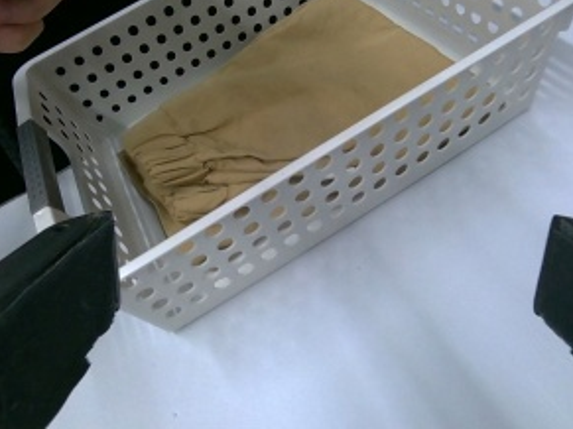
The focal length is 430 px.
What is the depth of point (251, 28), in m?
0.35
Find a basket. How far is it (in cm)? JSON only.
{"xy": [99, 81], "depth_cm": 32.3}
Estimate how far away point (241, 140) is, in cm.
29.0
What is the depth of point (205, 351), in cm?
23.9
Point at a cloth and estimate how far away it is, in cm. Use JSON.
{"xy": [333, 60], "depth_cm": 32.2}
